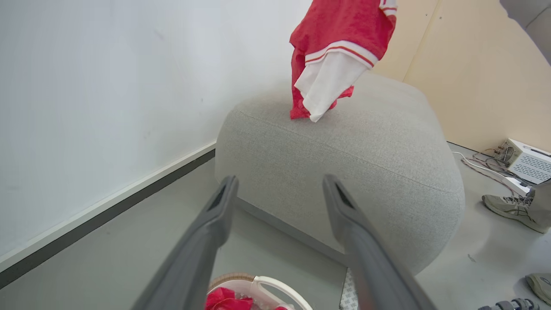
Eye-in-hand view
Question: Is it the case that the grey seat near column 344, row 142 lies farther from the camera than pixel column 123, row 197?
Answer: No.

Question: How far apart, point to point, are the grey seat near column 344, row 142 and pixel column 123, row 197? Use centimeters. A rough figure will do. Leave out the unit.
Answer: 57

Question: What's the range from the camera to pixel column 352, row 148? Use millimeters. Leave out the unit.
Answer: 410

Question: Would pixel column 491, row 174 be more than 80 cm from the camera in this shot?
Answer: Yes.

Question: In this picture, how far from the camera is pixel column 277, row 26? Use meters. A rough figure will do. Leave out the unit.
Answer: 0.88

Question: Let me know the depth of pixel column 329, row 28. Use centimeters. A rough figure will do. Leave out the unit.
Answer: 34

